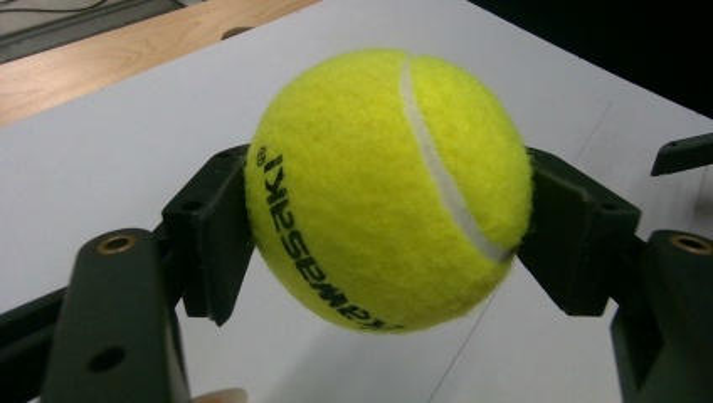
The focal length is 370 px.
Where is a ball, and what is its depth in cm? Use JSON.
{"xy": [387, 185], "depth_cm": 5.5}
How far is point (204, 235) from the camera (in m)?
0.072
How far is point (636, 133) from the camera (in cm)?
33.8
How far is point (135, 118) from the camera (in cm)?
25.7
